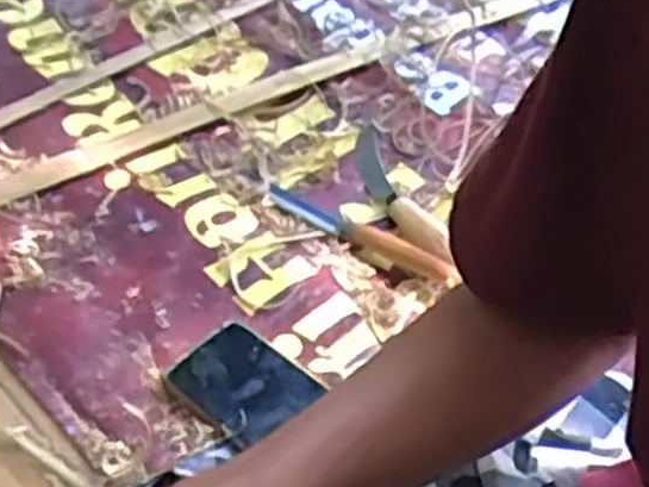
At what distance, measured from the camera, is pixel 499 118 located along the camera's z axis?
2.920 feet

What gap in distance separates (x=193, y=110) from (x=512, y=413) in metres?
0.563

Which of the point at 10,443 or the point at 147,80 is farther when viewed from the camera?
the point at 147,80

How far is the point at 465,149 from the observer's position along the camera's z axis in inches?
33.30

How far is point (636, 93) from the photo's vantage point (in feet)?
0.881

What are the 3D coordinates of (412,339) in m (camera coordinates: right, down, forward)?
(0.037, 0.041, 0.399)

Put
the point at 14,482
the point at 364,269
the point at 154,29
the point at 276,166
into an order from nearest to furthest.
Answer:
the point at 14,482 < the point at 364,269 < the point at 276,166 < the point at 154,29

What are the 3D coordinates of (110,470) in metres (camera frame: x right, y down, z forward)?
(-0.141, 0.150, 0.632)

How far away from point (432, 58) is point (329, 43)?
107 millimetres

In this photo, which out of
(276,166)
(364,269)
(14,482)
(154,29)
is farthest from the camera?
(154,29)

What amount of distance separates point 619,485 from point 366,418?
0.571 ft

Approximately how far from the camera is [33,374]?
2.255ft

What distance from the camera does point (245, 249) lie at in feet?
2.550

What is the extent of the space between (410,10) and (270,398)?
20.86 inches

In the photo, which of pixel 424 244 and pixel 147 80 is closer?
pixel 424 244

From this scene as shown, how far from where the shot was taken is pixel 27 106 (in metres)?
0.890

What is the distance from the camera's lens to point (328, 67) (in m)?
0.940

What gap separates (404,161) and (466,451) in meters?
0.501

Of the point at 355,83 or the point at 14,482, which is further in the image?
the point at 355,83

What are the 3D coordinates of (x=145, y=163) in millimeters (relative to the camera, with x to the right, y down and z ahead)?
(-158, -71, 843)

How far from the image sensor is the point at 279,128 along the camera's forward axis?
88.4 cm

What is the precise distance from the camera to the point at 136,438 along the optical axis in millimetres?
652

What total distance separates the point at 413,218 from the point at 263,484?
1.642 ft
